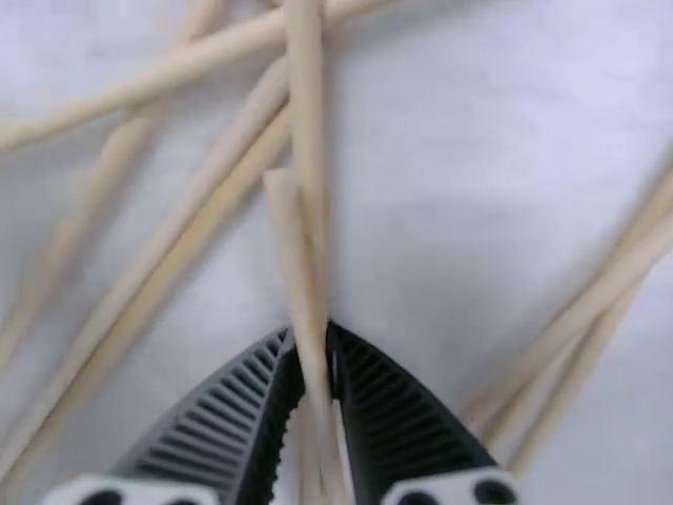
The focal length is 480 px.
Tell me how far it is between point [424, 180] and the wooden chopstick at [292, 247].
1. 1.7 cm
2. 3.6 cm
2
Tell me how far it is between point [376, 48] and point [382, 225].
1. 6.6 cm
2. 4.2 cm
2
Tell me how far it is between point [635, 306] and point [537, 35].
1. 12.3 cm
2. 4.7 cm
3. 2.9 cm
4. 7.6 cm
4
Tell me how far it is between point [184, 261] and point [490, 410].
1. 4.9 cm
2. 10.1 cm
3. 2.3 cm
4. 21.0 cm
2
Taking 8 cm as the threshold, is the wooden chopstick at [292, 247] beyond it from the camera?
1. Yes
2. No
1
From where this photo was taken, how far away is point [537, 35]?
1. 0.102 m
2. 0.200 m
1
